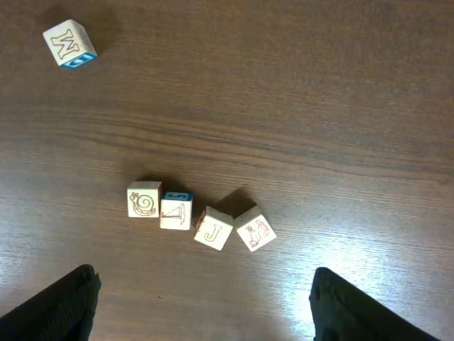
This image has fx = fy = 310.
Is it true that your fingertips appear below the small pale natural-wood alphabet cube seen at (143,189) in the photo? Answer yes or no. Yes.
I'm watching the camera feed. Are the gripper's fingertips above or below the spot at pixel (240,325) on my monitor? Above.
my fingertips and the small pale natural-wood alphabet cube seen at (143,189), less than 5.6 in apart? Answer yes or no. No.
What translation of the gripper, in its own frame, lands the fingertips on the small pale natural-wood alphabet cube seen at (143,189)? 2.3 in to the left, 2.8 in down, 7.5 in forward.
